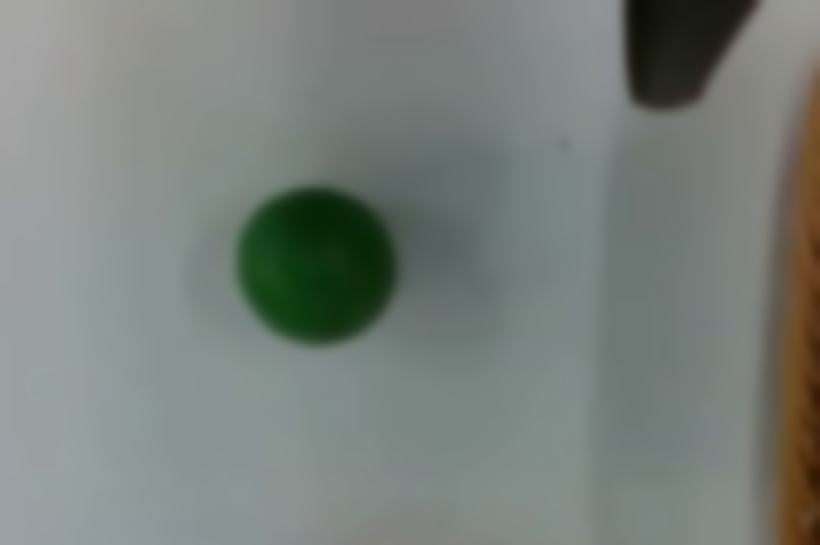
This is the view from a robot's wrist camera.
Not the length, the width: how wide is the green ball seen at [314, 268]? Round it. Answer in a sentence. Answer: To fit around the green ball seen at [314, 268], the fingers should spread 4 centimeters.
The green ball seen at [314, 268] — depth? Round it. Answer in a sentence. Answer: The camera is separated from the green ball seen at [314, 268] by 34 centimeters.
